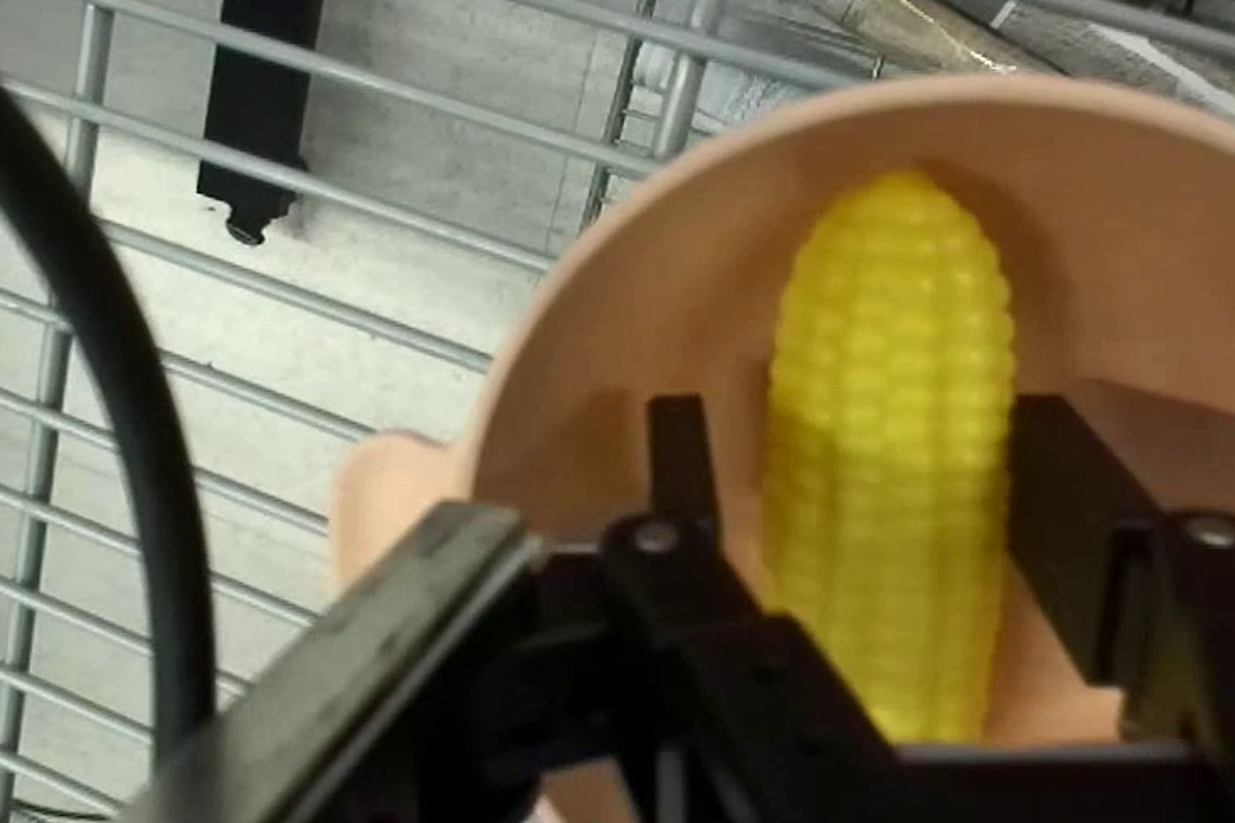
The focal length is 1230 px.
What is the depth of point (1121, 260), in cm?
15.4
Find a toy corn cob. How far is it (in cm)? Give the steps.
Location: (890, 396)
Edge pixels: (766, 450), (1004, 461)
Size in the image = sqrt((1004 - 766)^2 + (461 - 450)^2) = 238 px
Physical size: about 3.1 cm
Depth = focal length * physical size / size in the image = 1230 * 3.1 / 238 = 16.0 cm
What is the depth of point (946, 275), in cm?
15.6
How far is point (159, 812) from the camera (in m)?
0.09
